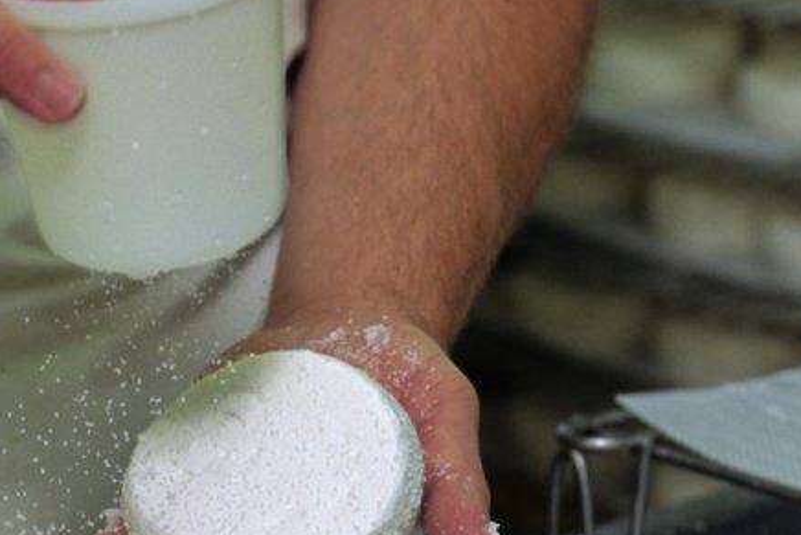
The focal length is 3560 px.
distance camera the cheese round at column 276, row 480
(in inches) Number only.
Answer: 52.8
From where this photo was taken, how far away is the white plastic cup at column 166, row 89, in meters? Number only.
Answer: 1.224
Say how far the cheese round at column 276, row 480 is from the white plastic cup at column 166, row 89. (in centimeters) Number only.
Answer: 18.3
